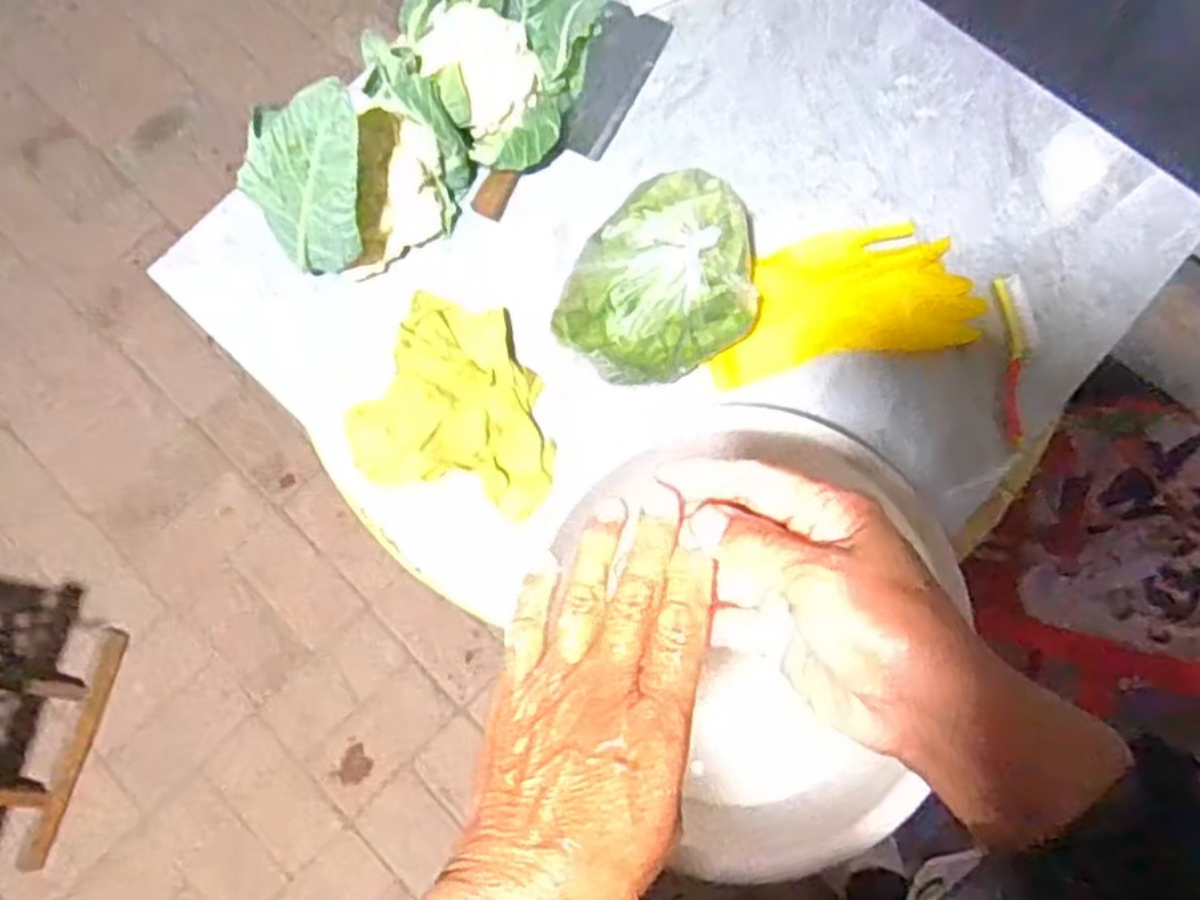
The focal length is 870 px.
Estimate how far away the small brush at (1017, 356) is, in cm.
85.1
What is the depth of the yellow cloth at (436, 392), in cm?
84.4
